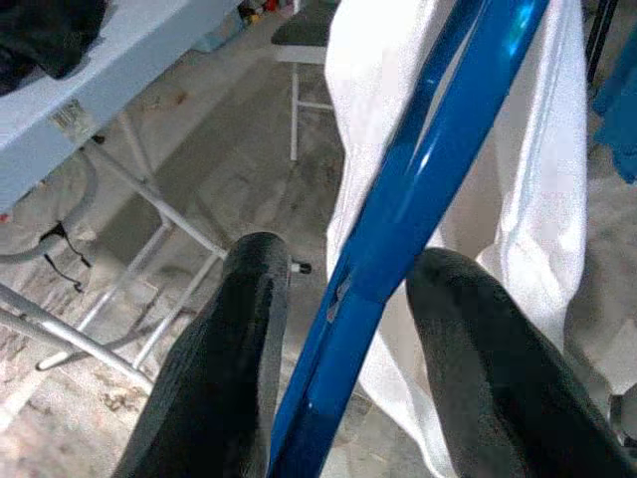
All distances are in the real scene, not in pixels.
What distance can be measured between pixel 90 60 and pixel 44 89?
56mm

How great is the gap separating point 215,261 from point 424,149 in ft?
3.842

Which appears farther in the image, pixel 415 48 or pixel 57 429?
pixel 57 429

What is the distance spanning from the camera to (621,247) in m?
0.973

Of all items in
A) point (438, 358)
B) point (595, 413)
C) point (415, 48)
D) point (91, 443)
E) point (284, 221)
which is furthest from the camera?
point (284, 221)

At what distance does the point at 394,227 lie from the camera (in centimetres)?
6.9

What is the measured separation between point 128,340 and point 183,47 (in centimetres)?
89.2

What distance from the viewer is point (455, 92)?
0.067m

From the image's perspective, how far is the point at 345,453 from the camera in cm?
84.0

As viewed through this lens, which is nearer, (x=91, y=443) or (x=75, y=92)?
(x=75, y=92)

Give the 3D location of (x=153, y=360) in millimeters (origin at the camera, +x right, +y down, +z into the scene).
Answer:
(-438, 328, 1064)

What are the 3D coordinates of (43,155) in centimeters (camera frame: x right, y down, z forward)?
(-26.8, -7.8, 39.1)

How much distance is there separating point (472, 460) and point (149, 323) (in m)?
1.203

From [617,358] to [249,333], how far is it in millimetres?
1018

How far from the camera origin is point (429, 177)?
6.8 cm

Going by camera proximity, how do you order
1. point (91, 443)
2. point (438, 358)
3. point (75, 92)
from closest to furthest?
point (438, 358), point (75, 92), point (91, 443)

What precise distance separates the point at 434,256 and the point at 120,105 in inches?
17.82

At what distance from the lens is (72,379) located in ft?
3.624

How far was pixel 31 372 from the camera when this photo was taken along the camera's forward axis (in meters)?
1.158

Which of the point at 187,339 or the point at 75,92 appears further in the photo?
the point at 75,92

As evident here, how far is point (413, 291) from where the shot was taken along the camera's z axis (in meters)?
0.097

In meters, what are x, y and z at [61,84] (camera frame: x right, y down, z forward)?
(-0.271, -0.160, 0.424)

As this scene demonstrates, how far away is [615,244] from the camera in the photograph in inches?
38.63
